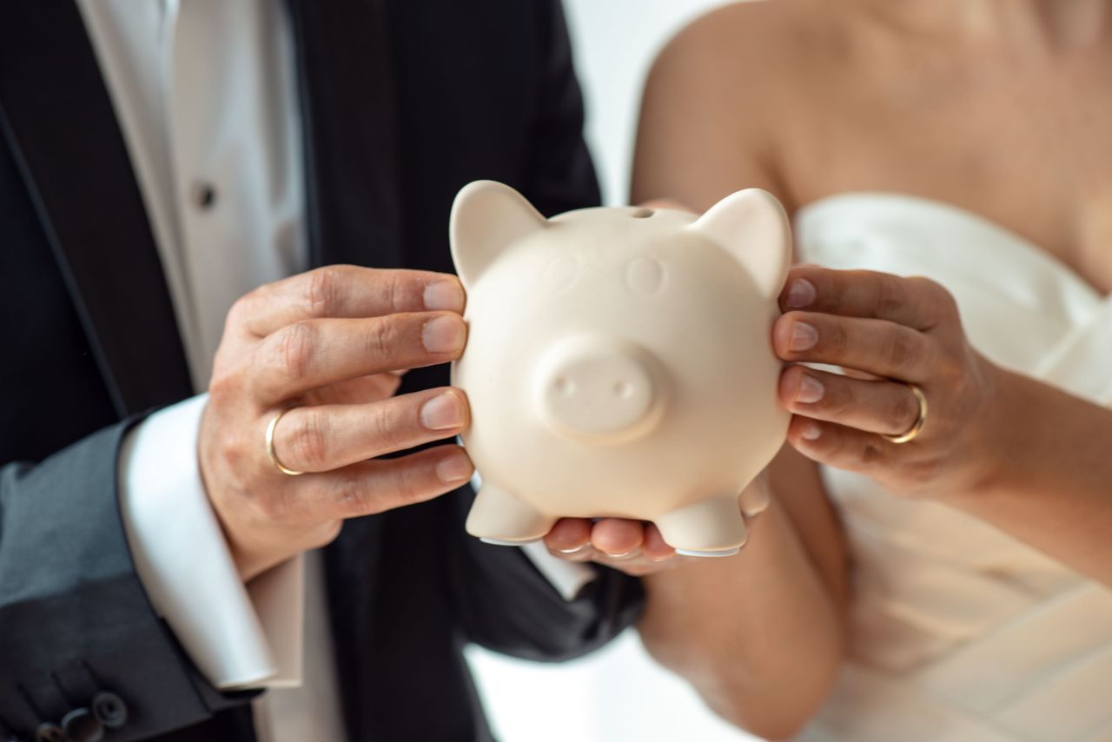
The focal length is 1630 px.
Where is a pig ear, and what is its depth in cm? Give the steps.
Pixel: (751, 235)
Edge pixels: (723, 199), (786, 277)
Size in the image = √((786 − 723)² + (277 − 199)²) = 100 px
Physical size ≈ 3.3 cm
Distance = focal length × physical size ÷ size in the image = 1630 × 3.3 ÷ 100 = 53.8 cm
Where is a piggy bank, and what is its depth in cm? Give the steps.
Pixel: (620, 361)
Edge pixels: (594, 208), (671, 546)
Size in the image = √((671 − 594)² + (546 − 208)²) = 347 px
Physical size ≈ 11.3 cm
Distance = focal length × physical size ÷ size in the image = 1630 × 11.3 ÷ 347 = 53.1 cm
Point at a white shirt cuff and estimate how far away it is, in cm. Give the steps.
Pixel: (205, 562)
Edge pixels: (135, 427), (267, 685)
Size in the image = √((267 − 135)² + (685 − 427)²) = 290 px
Physical size ≈ 11.0 cm
Distance = focal length × physical size ÷ size in the image = 1630 × 11.0 ÷ 290 = 61.8 cm
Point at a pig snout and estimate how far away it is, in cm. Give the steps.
Pixel: (599, 388)
Edge pixels: (534, 380), (660, 396)
Size in the image = √((660 − 534)² + (396 − 380)²) = 127 px
Physical size ≈ 4.0 cm
Distance = focal length × physical size ÷ size in the image = 1630 × 4.0 ÷ 127 = 51.3 cm
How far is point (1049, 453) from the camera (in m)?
0.646
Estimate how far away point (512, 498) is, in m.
0.550
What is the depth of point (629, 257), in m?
0.529
